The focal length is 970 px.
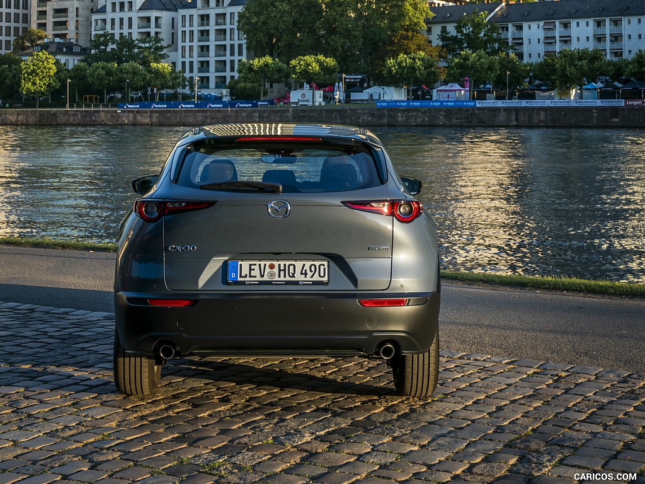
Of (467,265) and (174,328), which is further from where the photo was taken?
(467,265)

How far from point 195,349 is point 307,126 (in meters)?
1.54

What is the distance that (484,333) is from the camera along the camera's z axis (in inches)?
289

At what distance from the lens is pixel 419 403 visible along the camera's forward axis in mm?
5445

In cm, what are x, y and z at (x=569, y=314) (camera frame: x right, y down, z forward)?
(208, 61, 818)

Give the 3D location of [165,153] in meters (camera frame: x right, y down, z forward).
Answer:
(-8.27, -4.66, 51.06)

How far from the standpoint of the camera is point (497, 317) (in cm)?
795

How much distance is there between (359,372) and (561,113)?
236ft

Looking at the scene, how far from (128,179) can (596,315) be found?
29318mm

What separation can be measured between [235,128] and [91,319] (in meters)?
3.00

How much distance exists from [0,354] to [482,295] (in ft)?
14.5

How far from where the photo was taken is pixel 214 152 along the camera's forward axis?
5.31 meters

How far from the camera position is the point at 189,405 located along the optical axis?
537cm

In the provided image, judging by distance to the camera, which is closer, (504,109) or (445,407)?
(445,407)

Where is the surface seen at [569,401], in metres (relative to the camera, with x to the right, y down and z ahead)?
(1.40, 0.90, 5.48)

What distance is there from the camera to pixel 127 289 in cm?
502

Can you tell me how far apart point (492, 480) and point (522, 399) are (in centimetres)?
146

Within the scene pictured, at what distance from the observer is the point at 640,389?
5.77m

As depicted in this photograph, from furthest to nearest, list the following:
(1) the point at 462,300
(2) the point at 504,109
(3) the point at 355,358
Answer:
(2) the point at 504,109
(1) the point at 462,300
(3) the point at 355,358

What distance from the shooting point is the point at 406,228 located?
501 cm

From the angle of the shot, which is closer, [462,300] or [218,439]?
[218,439]

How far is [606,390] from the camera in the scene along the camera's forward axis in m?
5.74

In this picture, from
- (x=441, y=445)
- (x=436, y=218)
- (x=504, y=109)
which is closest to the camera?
(x=441, y=445)
